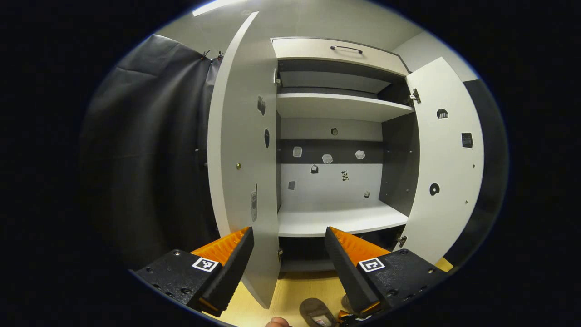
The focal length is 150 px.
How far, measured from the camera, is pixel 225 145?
4.42 inches

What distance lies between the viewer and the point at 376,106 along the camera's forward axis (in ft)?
1.202

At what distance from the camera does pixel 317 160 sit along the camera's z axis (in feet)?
2.069

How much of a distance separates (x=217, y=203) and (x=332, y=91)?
0.709m

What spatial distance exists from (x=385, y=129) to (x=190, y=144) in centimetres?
94.0

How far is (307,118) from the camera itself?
0.623 meters

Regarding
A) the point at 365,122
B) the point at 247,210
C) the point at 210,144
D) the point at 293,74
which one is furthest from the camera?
the point at 365,122

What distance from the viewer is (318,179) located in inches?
25.00

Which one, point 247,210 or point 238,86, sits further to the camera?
point 247,210

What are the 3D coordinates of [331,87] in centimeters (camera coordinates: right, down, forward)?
(19.6, -41.8, 57.8)

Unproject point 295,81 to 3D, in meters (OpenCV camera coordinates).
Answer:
(0.022, -0.415, 0.534)

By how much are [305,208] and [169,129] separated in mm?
730

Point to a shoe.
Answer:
(318, 312)

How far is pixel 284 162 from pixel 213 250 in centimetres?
56.5

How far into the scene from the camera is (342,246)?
96 mm

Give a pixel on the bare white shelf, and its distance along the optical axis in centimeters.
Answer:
[341,220], 43.3 centimeters

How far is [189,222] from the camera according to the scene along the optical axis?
54.3 cm

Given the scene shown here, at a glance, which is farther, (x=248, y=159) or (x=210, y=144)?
(x=248, y=159)

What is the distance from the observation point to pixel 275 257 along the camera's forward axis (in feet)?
1.002
